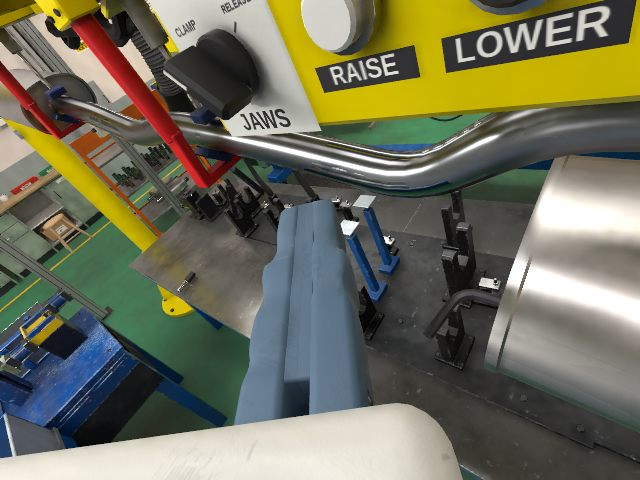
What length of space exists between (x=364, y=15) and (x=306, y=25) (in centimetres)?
2.3

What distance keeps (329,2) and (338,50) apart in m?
0.016

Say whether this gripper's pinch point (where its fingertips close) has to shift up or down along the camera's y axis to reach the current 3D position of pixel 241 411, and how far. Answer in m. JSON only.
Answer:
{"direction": "down", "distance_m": 0.041}

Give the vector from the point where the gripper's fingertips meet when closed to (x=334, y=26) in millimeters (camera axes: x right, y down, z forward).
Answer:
(9, -72, -17)

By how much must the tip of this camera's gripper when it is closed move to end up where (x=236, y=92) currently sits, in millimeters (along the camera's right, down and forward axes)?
(-39, -70, 32)

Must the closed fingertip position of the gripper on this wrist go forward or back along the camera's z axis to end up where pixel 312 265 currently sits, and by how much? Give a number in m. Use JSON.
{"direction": "back", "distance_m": 0.039}

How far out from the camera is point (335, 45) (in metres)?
0.125

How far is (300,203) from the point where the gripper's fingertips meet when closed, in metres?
1.545

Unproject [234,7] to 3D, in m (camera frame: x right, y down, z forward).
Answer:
(-0.040, -0.109, 0.154)

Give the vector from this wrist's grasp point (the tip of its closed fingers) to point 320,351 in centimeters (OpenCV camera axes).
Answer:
(0.4, 3.1, -6.4)

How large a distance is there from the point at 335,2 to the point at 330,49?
0.053ft

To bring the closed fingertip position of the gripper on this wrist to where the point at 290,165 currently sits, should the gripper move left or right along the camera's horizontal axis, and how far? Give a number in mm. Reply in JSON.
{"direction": "left", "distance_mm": 34}

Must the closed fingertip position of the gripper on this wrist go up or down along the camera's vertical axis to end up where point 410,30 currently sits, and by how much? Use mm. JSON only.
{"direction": "up", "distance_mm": 70}

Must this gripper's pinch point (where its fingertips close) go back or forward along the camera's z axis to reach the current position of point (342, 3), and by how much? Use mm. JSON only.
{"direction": "back", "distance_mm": 25}

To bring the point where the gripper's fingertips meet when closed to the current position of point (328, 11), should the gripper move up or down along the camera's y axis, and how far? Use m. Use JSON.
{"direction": "up", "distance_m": 0.075}

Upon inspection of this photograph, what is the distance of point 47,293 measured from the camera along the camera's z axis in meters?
3.945

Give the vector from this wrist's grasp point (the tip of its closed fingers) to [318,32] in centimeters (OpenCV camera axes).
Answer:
(0.3, -7.3, -1.2)

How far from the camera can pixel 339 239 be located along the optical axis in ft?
0.373

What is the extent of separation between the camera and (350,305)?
8.3cm

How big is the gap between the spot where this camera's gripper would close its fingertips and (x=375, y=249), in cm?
111.3
